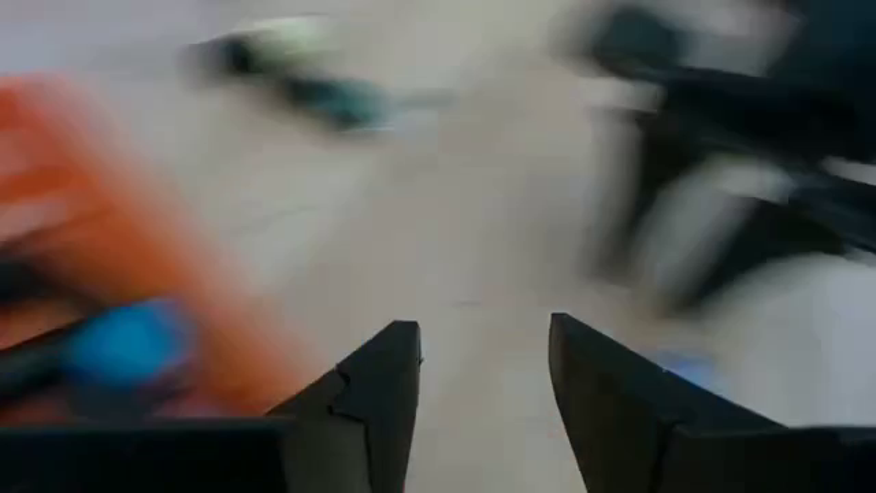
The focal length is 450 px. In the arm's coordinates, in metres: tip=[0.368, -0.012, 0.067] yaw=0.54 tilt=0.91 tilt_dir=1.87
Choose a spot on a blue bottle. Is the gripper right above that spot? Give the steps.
Blue bottle: at (123, 341)
Where the gripper would land: (411, 394)
Error right in the picture ≈ -0.098 m
Error up in the picture ≈ 0.006 m
Picture right, in the arm's axes = (cos(yaw), sin(yaw)) = (cos(0.54), sin(0.54)) = (0.858, 0.514)
Picture up, in the arm's axes = (-sin(yaw), cos(yaw)) = (-0.514, 0.858)
Move = error right × picture right + error up × picture up = -0.098 × (0.858, 0.514) + 0.006 × (-0.514, 0.858) = (-0.087, -0.045) m
Goal = tip + move = (0.368, -0.012) + (-0.087, -0.045) = (0.281, -0.057) m
Distance to move = √((-0.087)² + (-0.045)²) = 0.098 m
Lined up (within 0.02 m)? 0.098 ≥ 0.02, so no
